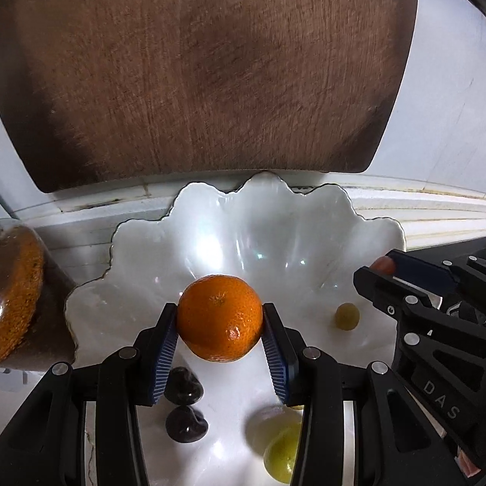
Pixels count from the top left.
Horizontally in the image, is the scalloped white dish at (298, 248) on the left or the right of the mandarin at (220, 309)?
right

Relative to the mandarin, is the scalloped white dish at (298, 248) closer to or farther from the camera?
farther

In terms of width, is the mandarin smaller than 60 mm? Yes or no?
yes

